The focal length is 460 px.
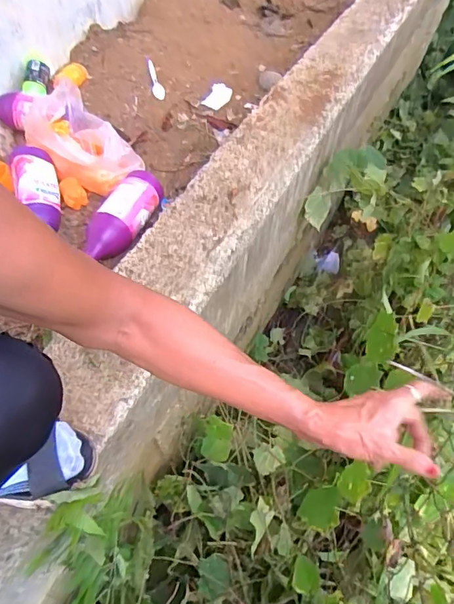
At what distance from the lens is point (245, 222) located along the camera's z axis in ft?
2.724

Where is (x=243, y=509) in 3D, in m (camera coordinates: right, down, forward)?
(0.034, 0.420, 0.933)

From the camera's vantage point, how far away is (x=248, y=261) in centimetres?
87.1

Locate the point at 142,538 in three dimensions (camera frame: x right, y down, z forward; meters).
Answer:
(-0.148, 0.414, 0.806)

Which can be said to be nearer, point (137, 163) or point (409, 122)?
point (137, 163)

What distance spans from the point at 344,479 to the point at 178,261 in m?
0.432

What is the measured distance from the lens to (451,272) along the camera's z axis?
1.053 m

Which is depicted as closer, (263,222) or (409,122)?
(263,222)

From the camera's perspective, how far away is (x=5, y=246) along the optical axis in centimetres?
26.1

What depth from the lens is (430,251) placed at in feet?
3.560

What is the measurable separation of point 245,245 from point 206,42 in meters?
0.807

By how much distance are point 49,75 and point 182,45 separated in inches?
14.84

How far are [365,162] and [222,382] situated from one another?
762 mm

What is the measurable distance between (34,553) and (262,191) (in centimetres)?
67.2

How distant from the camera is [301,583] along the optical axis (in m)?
0.746

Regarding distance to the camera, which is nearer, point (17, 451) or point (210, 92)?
point (17, 451)

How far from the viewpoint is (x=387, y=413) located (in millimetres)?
409

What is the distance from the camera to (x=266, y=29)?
1408mm

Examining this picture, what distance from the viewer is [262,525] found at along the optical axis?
80.7cm

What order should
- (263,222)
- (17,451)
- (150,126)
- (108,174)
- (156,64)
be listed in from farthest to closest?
1. (156,64)
2. (150,126)
3. (108,174)
4. (263,222)
5. (17,451)

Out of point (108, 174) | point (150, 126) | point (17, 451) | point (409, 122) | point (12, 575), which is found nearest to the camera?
point (17, 451)

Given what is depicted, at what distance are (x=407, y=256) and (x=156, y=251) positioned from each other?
0.679m

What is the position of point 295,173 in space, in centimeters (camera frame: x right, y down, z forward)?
(13.5, -25.3, 91.2)
